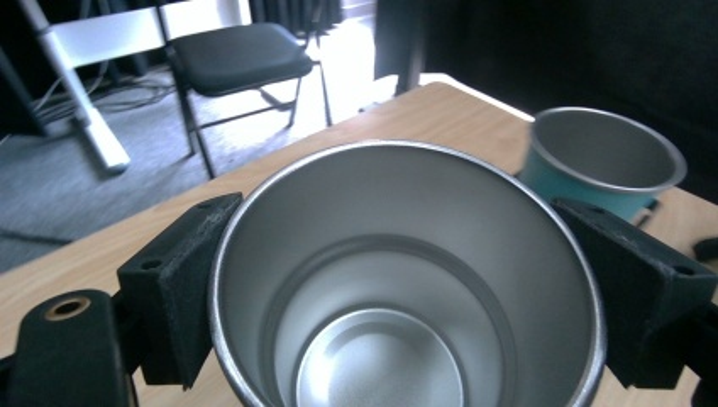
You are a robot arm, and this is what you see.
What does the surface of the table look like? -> It has a light brown wood-grain look.
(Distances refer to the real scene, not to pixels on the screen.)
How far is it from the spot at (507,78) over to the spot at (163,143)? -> Somewhere around 1.38 m.
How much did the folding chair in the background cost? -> The photo can't tell me that.
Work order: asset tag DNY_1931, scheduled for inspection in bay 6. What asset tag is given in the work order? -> DNY_1931
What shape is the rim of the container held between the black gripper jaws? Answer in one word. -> Round
